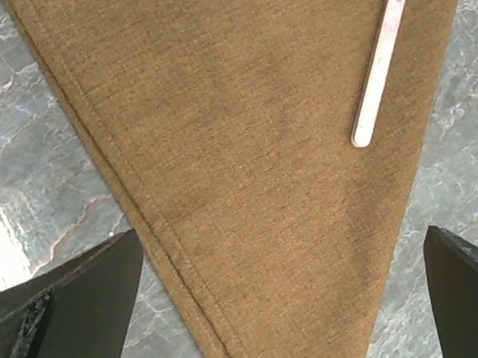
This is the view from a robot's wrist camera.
Input: What's the distance to the brown cloth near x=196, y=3 from the camera position? Answer in inches. Just the number.
Output: 11.7
Input: Tell me the gap between the fingertips and the pale pink handle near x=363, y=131. Answer in inches. Just the number.
Output: 8.1
Input: Relative to where the hand is now, is the brown cloth left or right?
Output: left
